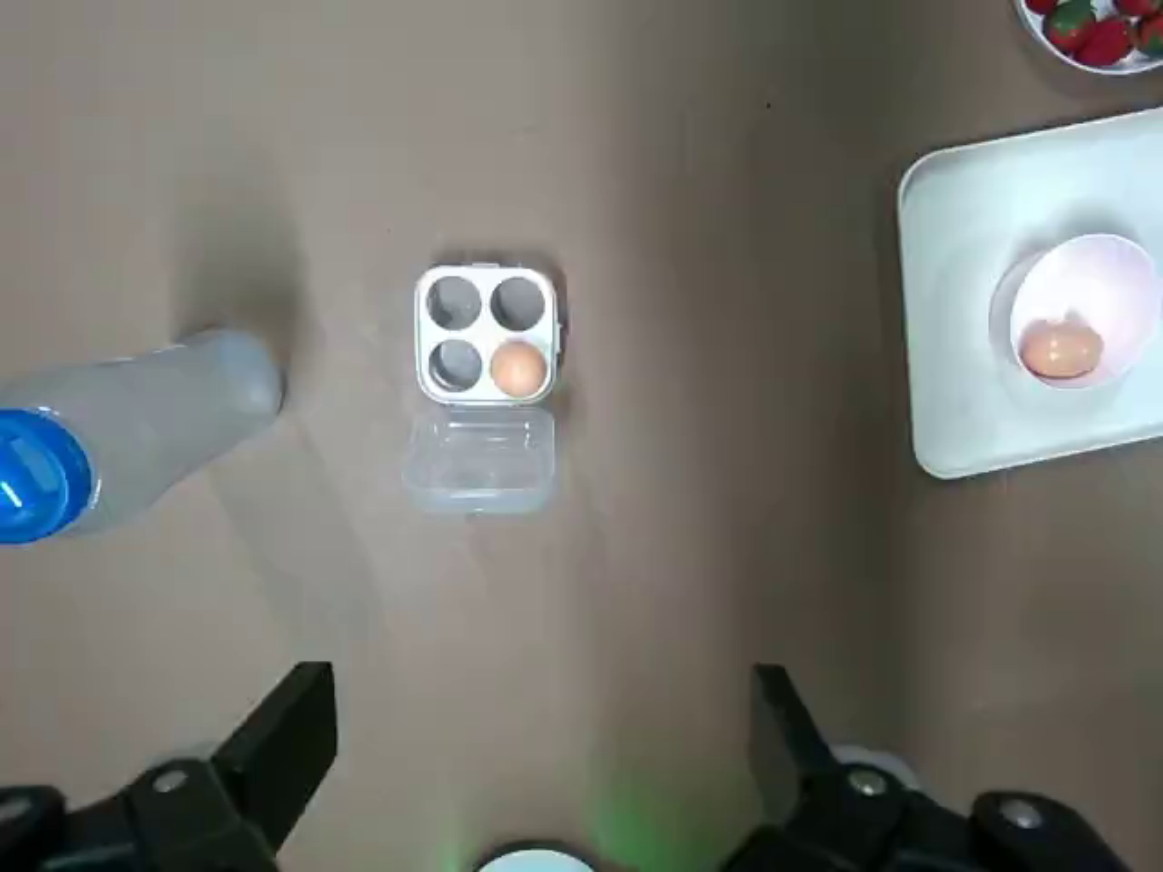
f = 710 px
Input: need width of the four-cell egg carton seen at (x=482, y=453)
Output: 9.8 cm.
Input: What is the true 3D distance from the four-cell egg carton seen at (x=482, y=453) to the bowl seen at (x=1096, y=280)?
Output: 50.0 cm.
